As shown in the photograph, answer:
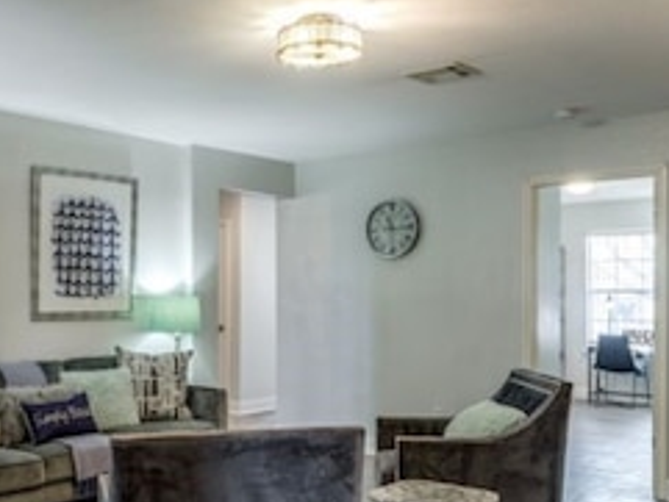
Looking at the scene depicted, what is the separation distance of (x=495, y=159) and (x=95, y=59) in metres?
3.16

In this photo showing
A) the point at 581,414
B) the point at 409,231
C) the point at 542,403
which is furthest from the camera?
the point at 581,414

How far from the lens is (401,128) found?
19.1 ft

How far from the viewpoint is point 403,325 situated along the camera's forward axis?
6.47 metres

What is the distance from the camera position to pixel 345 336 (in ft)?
22.1

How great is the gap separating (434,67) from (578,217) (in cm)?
675

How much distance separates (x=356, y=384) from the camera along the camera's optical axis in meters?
6.66

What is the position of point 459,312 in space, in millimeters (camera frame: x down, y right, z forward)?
(444, 838, 6220)

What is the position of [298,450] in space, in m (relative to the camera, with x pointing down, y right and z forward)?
(0.55, -0.11, 2.32)

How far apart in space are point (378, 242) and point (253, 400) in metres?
2.55

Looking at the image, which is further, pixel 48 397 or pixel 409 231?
pixel 409 231

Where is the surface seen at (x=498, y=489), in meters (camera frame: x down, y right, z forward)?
(1.04, 0.68, 3.80)

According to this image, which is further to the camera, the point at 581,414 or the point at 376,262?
the point at 581,414

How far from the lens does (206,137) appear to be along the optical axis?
233 inches

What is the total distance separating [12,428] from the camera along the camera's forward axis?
4.20 m

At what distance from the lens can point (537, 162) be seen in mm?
5939

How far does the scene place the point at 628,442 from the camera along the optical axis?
24.2 feet

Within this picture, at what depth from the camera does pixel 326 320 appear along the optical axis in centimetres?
682

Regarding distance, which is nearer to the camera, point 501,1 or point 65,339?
point 501,1

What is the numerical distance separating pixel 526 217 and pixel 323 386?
80.7 inches

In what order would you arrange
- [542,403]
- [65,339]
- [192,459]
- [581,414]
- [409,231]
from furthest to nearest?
[581,414] > [409,231] > [65,339] > [542,403] > [192,459]

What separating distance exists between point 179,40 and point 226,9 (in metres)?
0.44

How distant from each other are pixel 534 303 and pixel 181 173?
2.61 meters
